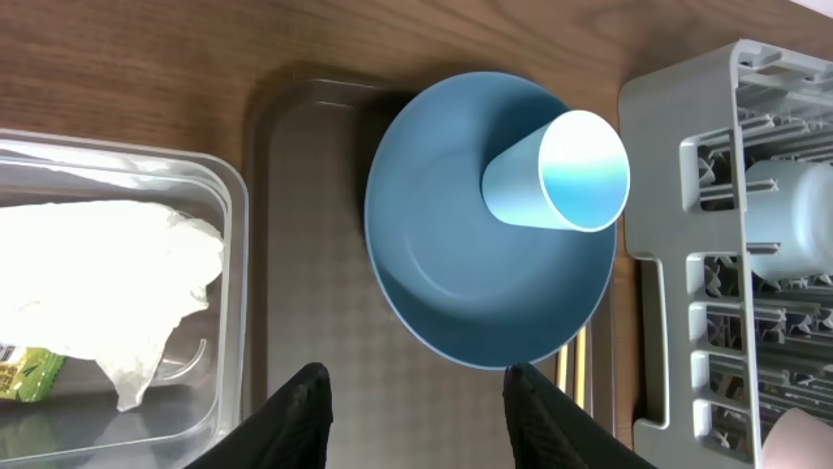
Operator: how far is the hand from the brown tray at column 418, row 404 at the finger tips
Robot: 0.230 m
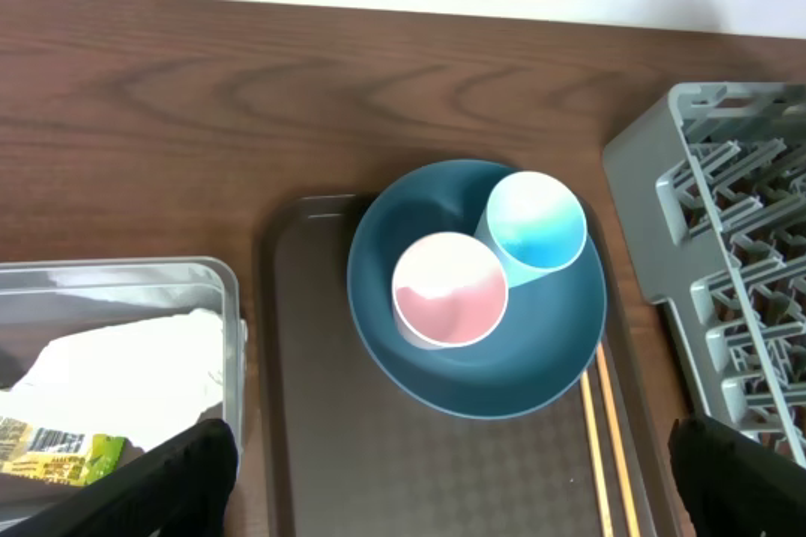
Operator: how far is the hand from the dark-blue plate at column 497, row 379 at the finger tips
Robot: 0.296 m
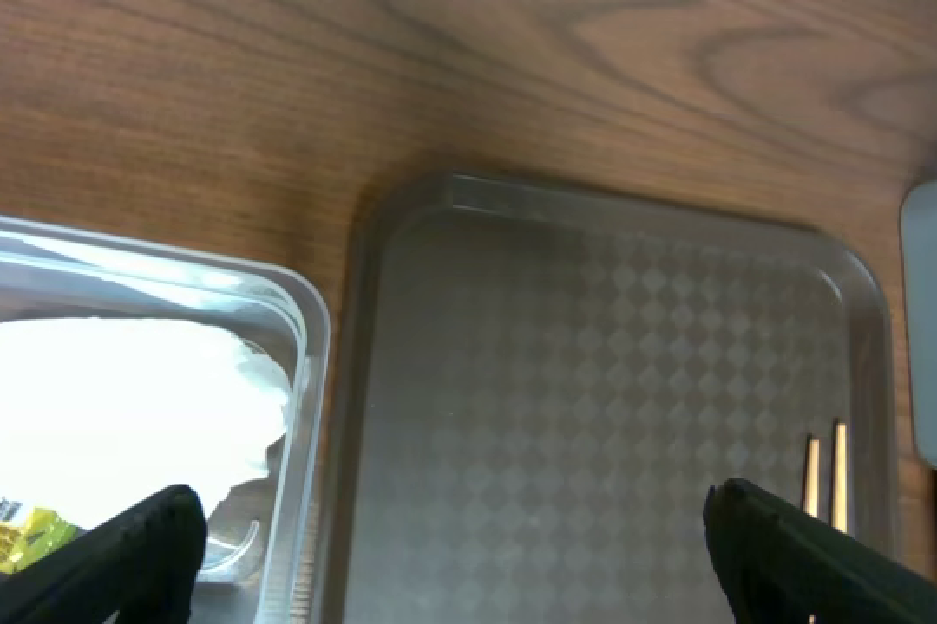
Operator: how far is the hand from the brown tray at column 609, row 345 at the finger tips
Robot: 0.209 m
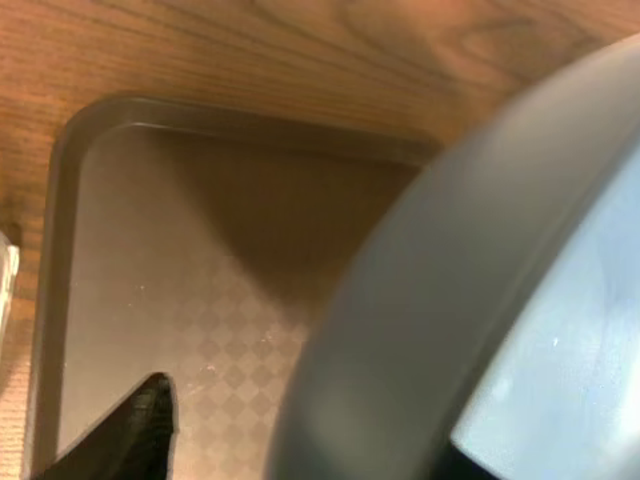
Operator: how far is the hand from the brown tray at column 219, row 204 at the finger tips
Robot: 0.196 m
